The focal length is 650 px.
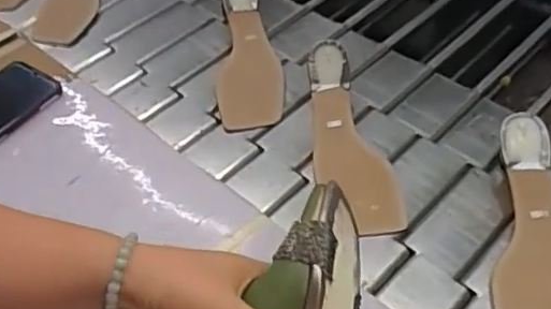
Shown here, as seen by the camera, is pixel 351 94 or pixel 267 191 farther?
pixel 351 94

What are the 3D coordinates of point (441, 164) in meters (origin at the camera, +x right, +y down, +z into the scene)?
(0.171, 0.010, 0.668)

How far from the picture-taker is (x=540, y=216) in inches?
23.38

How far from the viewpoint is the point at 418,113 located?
708 mm

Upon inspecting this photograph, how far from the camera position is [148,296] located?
0.405 m

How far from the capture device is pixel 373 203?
0.625 m

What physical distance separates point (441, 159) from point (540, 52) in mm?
486

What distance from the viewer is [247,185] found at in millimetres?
660

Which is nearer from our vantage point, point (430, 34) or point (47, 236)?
point (47, 236)

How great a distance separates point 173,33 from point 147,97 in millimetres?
106

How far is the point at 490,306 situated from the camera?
0.563 m

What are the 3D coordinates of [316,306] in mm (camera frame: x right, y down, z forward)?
(26, 95, 412)

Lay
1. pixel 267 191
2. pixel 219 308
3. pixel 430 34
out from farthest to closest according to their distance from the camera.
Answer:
pixel 430 34 → pixel 267 191 → pixel 219 308

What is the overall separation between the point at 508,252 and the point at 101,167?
0.393 meters

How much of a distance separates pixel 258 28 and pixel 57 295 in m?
0.472

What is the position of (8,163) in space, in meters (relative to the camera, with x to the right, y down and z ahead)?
(-0.263, 0.009, 0.642)

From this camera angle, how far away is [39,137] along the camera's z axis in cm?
65.2

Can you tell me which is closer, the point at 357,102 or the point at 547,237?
the point at 547,237

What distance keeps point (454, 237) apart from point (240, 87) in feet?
0.941

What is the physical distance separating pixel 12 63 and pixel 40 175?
0.151 metres

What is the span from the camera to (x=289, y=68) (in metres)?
0.783

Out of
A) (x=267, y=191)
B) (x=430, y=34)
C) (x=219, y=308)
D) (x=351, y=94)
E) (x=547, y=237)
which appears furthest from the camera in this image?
(x=430, y=34)

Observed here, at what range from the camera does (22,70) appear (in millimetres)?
708
